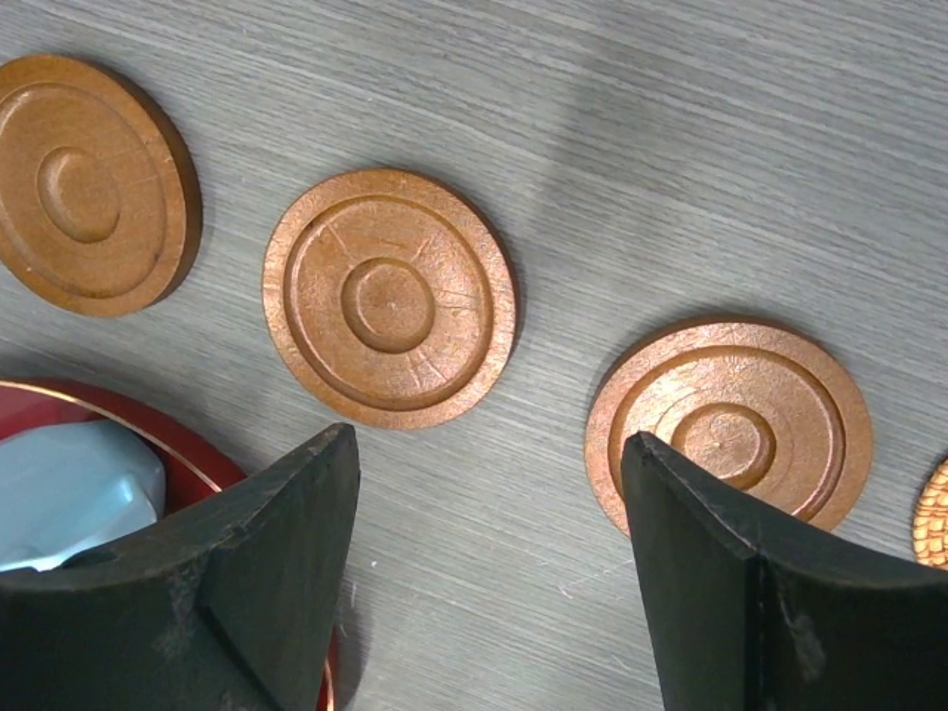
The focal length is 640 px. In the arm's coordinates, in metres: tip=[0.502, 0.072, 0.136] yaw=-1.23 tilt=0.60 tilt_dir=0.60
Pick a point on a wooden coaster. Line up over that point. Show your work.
Wooden coaster: pixel (76, 162)
Where the gripper would land: (543, 323)
Error right in the image ≈ -0.200 m
Error up in the image ≈ 0.064 m
Image right, in the arm's axes = (cos(yaw), sin(yaw)) = (cos(-1.23), sin(-1.23)) = (0.334, -0.942)
Image up, in the arm's axes = (-sin(yaw), cos(yaw)) = (0.942, 0.334)
Move = error right × image right + error up × image up = -0.200 × (0.334, -0.942) + 0.064 × (0.942, 0.334) = (-0.007, 0.210) m
Goal = tip + move = (0.502, 0.072) + (-0.007, 0.210) = (0.495, 0.282) m
Length of the move = √((-0.007)² + 0.210²) = 0.210 m
Lined up before the move (within 0.02 m)? 0.210 ≥ 0.02, so no
